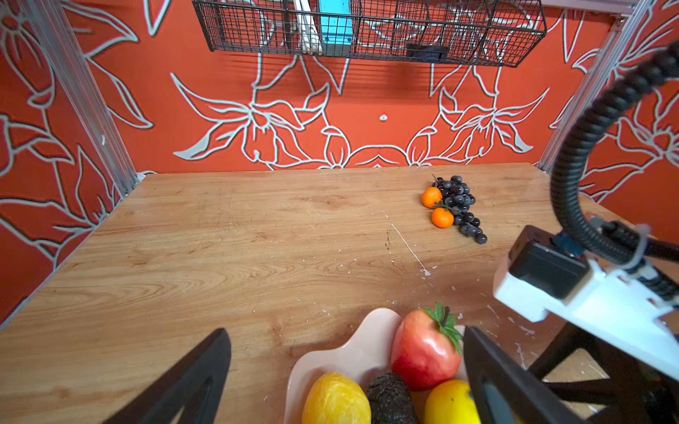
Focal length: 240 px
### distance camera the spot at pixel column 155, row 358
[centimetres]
27.3

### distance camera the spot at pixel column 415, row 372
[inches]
8.6

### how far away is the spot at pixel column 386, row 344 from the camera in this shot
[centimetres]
25.7

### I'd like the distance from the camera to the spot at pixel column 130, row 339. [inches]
11.3

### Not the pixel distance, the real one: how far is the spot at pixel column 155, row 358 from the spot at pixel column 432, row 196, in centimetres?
51.1

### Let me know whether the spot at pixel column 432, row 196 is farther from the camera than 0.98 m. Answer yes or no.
No

